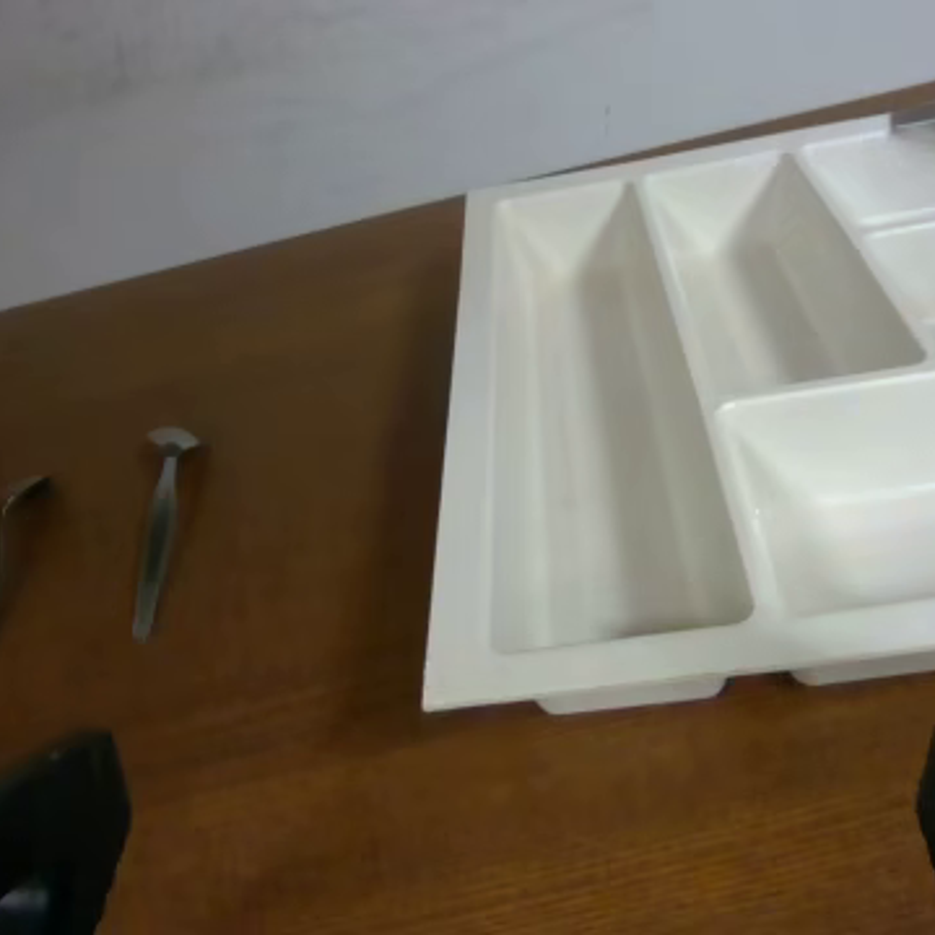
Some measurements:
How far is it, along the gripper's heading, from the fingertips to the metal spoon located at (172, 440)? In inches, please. 11.9 inches more.
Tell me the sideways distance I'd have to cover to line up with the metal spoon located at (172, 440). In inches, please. Just about 6.9 inches left.
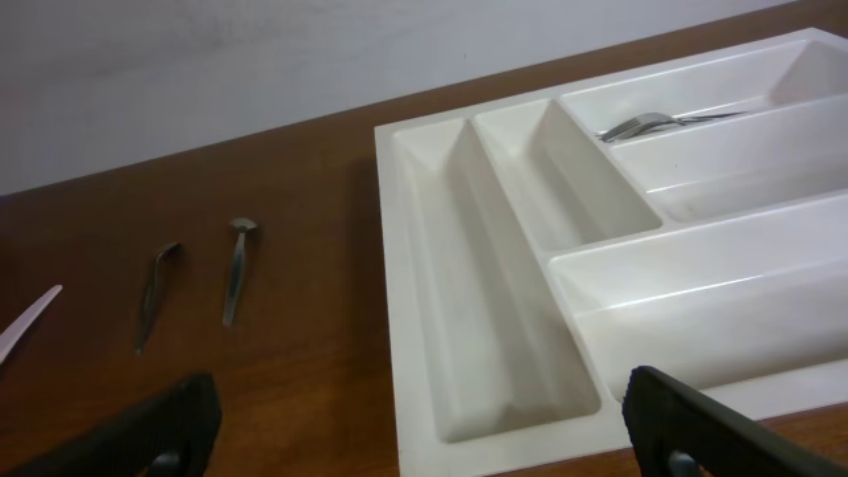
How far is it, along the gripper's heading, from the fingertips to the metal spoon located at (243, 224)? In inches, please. 12.5 inches more.
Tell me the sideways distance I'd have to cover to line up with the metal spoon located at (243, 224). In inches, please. Just about 7.2 inches left.
